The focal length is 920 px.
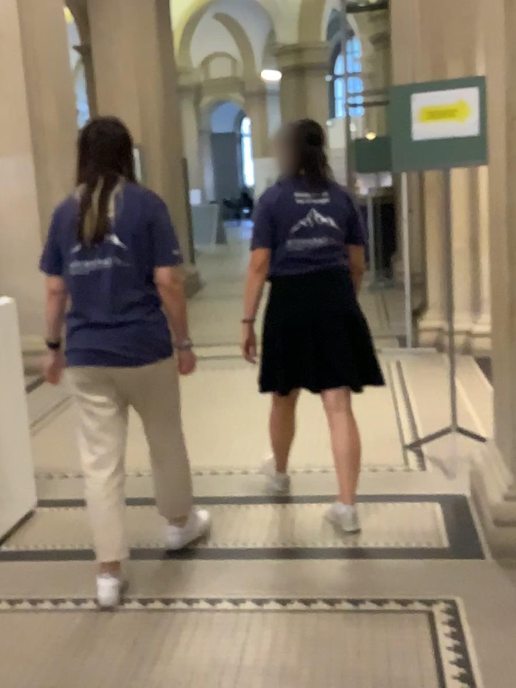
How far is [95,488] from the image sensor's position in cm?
324

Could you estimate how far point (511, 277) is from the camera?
3.42 meters

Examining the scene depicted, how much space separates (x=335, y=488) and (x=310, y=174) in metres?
1.40

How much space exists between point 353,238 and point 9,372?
1.54 metres

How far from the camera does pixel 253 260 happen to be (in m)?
3.78

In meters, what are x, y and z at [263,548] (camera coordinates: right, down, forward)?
(0.02, 0.80, 3.64)

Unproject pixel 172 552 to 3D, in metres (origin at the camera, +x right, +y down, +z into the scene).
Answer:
(-0.33, 0.81, 3.59)

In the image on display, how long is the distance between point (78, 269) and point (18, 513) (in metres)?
1.30

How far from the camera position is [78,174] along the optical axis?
3.27 m

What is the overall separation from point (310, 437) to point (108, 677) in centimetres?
237

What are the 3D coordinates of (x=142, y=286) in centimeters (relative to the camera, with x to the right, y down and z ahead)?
(-40, -20, 320)

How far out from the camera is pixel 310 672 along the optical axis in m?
2.71

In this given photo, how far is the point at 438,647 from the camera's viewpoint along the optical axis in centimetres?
282

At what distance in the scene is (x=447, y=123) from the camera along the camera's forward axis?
4280 mm

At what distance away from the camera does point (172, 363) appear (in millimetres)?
3300

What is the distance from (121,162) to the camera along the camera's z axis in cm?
321
